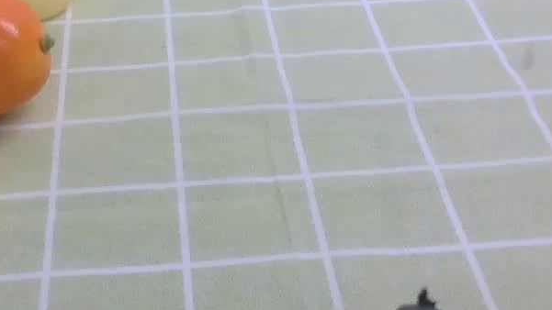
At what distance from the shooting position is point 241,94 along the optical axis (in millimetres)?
351

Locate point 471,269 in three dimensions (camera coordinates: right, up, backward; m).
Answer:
(0.064, -0.038, -0.286)

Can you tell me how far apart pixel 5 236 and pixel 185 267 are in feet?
0.218

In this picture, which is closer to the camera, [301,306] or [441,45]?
[301,306]

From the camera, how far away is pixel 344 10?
15.81 inches

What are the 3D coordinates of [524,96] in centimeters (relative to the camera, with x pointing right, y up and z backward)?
(10.1, 2.4, -35.4)

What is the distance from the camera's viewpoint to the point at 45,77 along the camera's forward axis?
320mm

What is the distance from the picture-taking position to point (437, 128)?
0.339 meters

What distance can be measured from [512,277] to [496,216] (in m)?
0.027

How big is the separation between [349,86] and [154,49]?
0.089 meters

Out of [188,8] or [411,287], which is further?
[188,8]

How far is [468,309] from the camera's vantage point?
0.273m

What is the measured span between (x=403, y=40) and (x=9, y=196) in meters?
0.187

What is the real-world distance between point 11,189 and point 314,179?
0.114m

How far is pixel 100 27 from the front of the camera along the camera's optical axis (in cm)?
38.8

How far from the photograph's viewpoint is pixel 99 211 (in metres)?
0.298

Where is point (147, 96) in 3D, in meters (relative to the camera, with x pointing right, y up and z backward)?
(-0.054, 0.025, -0.349)

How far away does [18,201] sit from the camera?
301 millimetres

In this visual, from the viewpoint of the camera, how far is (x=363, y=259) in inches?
11.28

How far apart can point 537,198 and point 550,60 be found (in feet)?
0.286

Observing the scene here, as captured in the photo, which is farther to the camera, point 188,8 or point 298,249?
point 188,8
